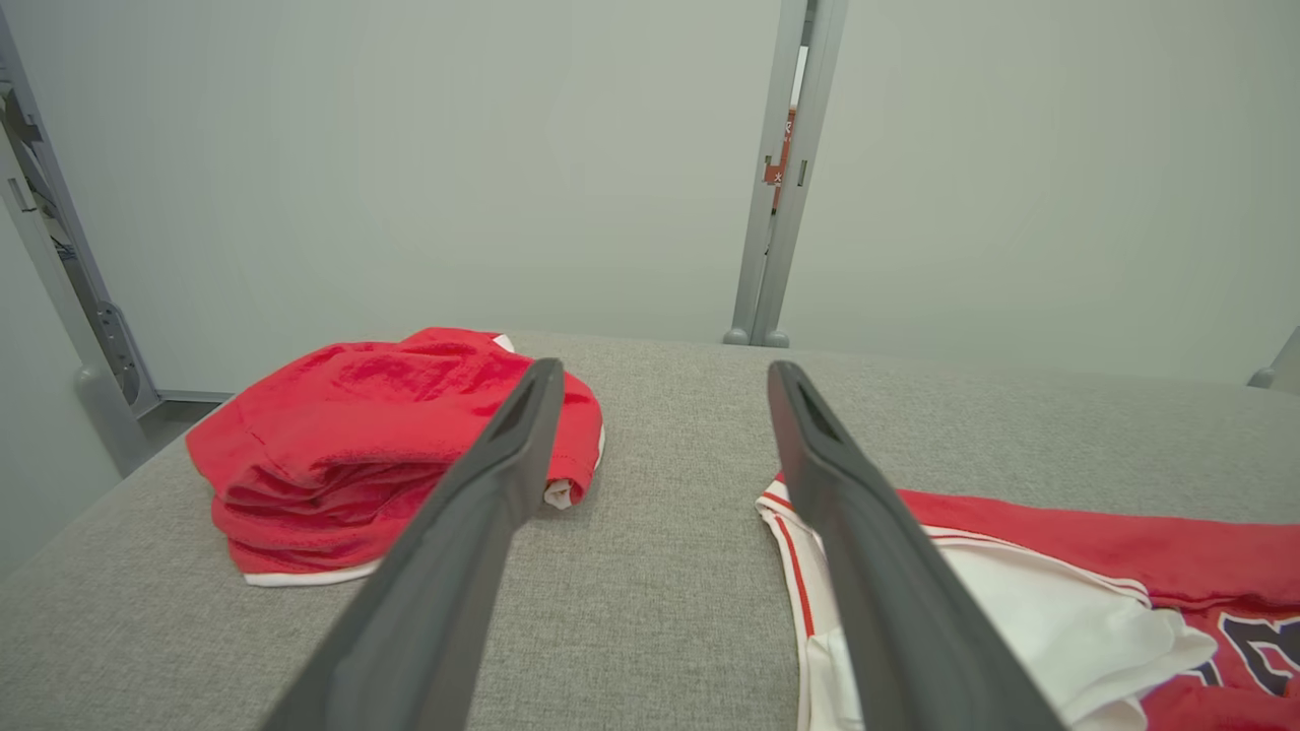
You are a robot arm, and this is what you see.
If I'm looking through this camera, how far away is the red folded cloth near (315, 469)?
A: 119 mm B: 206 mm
B
